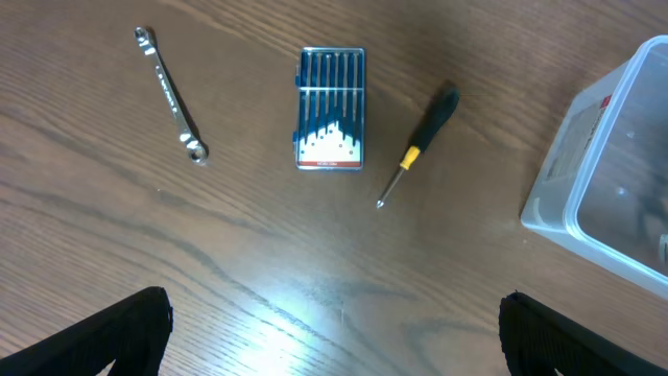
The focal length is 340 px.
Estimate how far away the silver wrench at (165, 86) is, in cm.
39.0
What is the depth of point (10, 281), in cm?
35.6
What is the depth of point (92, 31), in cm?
38.4
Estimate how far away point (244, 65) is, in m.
0.378
